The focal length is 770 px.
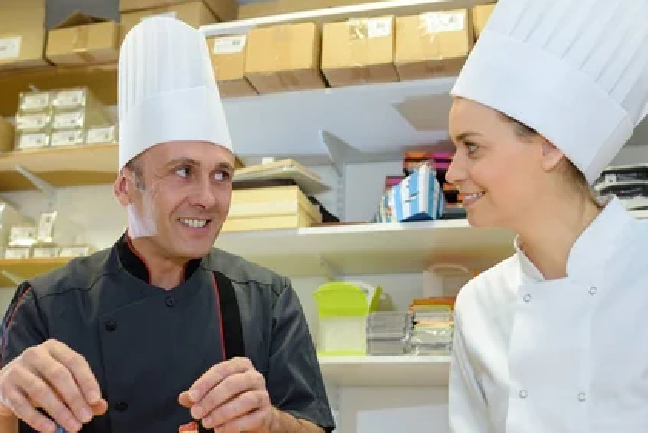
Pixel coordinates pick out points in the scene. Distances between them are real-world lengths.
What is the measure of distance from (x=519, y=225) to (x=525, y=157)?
0.34ft

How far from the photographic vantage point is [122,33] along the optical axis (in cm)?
301

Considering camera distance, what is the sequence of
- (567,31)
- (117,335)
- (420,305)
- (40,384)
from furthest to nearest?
(420,305)
(117,335)
(567,31)
(40,384)

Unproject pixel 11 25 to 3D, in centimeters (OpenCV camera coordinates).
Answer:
(-129, -78, 321)

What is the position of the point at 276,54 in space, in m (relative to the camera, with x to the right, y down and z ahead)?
(-0.16, -0.53, 2.54)

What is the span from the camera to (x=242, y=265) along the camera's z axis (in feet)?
5.64

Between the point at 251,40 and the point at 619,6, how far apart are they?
62.7 inches

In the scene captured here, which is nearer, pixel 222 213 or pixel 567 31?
pixel 567 31

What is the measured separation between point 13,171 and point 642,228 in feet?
9.12

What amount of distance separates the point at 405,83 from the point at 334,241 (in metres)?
0.54

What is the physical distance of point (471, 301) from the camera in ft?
4.23

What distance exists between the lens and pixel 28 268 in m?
2.98

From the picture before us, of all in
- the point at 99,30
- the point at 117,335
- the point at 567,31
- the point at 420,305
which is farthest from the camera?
the point at 99,30

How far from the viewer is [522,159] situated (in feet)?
3.80

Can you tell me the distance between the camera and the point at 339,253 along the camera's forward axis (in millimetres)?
2628

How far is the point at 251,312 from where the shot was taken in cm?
161

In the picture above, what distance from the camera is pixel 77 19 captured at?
3100 millimetres

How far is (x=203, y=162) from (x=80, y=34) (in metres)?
1.72

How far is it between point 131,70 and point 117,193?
0.89 ft

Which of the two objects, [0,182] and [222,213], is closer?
[222,213]

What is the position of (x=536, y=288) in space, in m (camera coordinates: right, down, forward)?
(0.31, 0.11, 1.13)

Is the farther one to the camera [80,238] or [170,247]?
[80,238]

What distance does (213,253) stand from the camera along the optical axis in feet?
5.75
